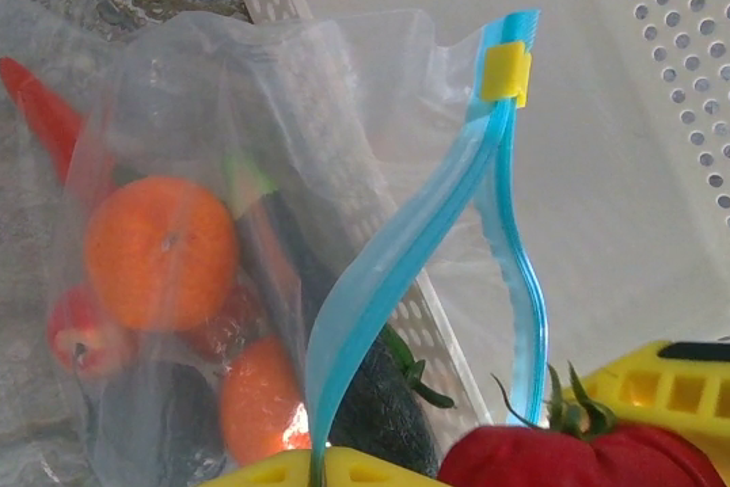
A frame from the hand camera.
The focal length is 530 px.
Operator: Is the strip of image to the left of the food at pixel (162, 254) narrower than the strip to its right?
A. no
B. yes
Robot: B
Operator: Should a planner that only sees the right half of the picture be able to grasp the white perforated basket at pixel (623, 181)?
A. yes
B. no
Robot: A
